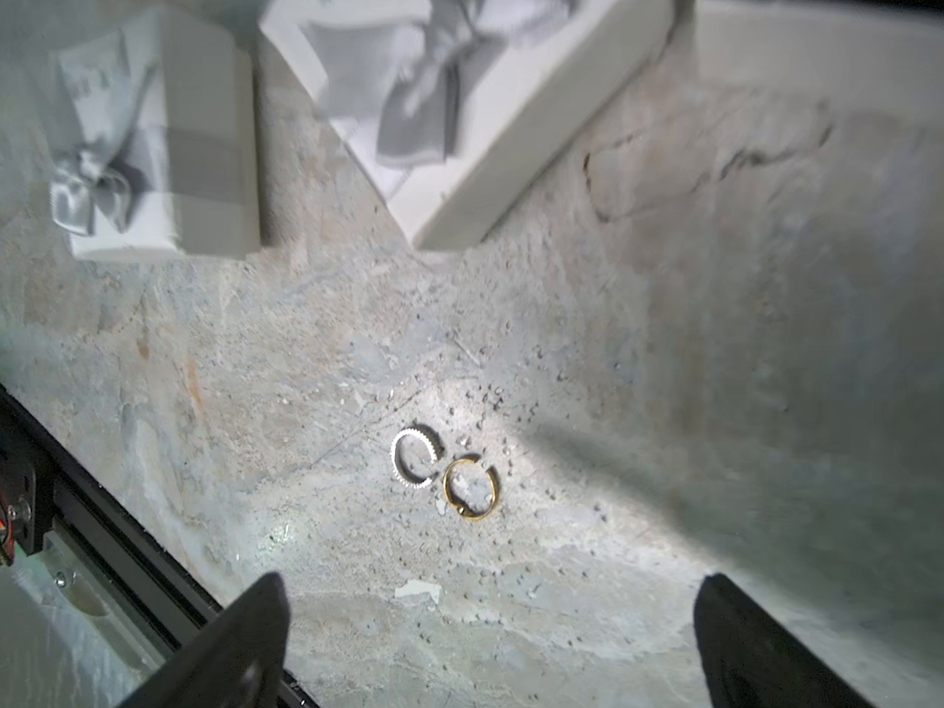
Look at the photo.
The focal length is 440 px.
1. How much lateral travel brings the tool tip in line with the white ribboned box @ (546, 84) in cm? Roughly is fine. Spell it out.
right one centimetre
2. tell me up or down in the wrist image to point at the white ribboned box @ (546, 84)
up
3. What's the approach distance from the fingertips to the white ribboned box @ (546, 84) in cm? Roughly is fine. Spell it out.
four centimetres
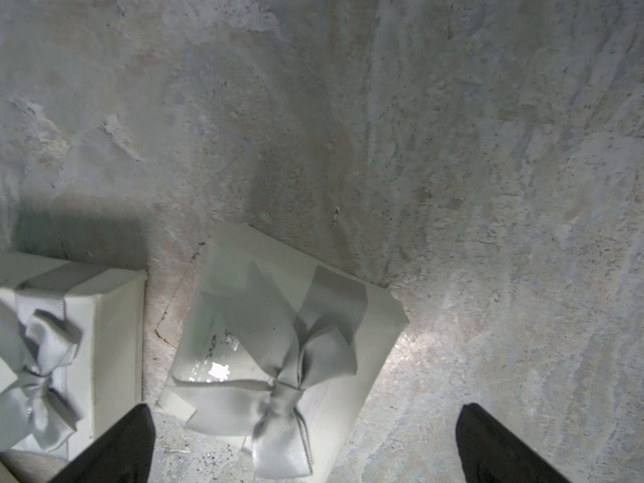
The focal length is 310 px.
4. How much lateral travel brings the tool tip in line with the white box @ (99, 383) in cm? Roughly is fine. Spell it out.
left eight centimetres
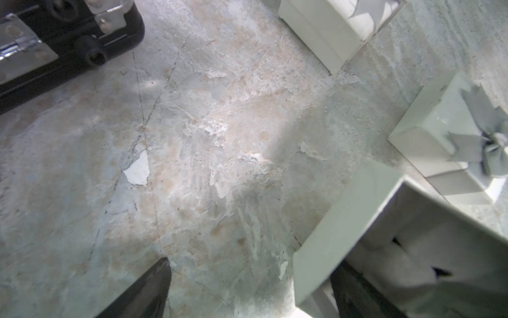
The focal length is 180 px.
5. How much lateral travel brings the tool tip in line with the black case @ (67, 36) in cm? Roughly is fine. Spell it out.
left ten centimetres
